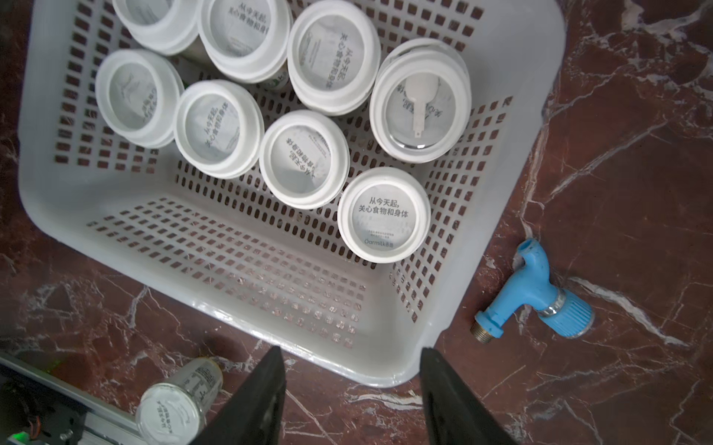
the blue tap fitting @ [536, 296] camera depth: 0.241m
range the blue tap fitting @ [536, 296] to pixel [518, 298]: 0.015m
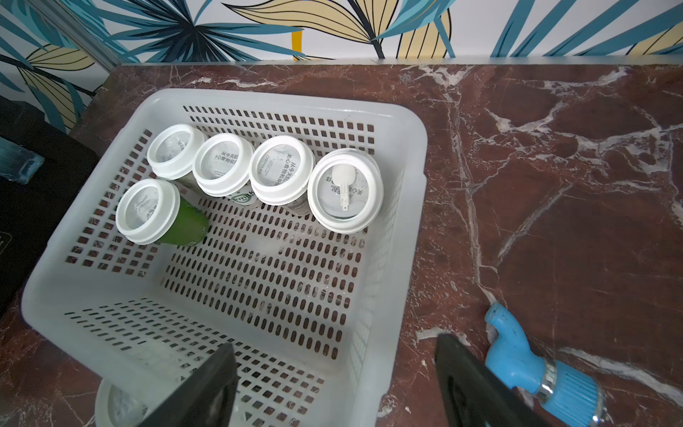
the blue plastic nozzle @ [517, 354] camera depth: 0.200m
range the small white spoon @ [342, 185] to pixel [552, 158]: 0.247m
